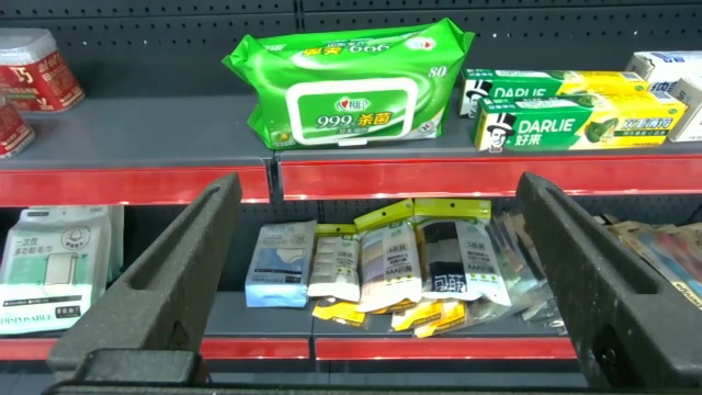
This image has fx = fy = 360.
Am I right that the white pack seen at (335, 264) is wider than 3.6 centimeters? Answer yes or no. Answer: yes
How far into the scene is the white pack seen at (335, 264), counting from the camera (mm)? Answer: 716
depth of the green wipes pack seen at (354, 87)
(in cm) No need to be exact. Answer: 30
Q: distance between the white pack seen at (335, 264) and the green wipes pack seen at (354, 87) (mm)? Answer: 478
